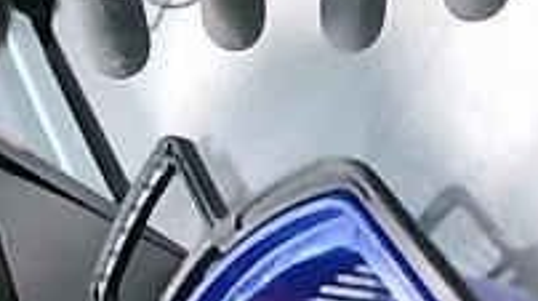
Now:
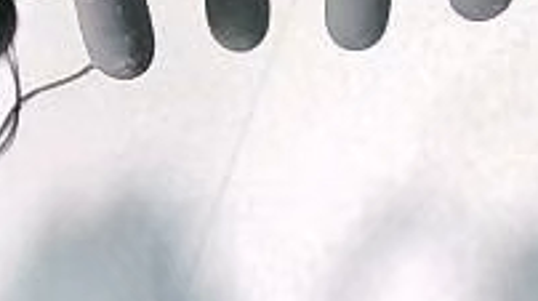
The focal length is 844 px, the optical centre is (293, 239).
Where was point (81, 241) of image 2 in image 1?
[308, 52]
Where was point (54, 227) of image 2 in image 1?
[284, 37]
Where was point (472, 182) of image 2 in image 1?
out of view
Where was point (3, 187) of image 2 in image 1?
hidden
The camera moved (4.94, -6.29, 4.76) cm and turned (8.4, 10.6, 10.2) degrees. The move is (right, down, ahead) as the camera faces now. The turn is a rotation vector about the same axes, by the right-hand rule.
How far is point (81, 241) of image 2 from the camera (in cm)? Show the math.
In image 1: (308, 52)
Lens distortion: small
Without the rotation = (308, 52) rotated by (-8.4, -10.6, -10.2) degrees = (130, 190)
Parallax in y = 190 - 241 = -51 px
Pixels from centre = 190 - 239 = -49 px
Depth = (focal length * move down - pixels from centre * move ahead) / parallax = (844 * (-6.29) - (-49) * 4.76) / (-51) = (-5308.76 - (-233.24)) / (-51) = -5075.52 / (-51) = 99.5 cm
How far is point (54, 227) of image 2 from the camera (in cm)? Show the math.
In image 1: (284, 37)
Lens distortion: small
Without the rotation = (284, 37) rotated by (-8.4, -10.6, -10.2) degrees = (103, 180)
Parallax in x = 103 - 54 = 49 px
Pixels from centre = 103 - 293 = -190 px
Depth = (focal length * move right - pixels from centre * move ahead) / parallax = (844 * 4.94 - (-190) * 4.76) / 49 = (4169.36 - (-904.4)) / 49 = 5073.76 / 49 = 103.5 cm
